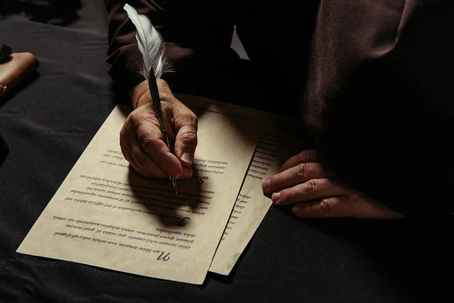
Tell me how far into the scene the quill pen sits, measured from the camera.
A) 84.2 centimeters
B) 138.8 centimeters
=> A) 84.2 centimeters
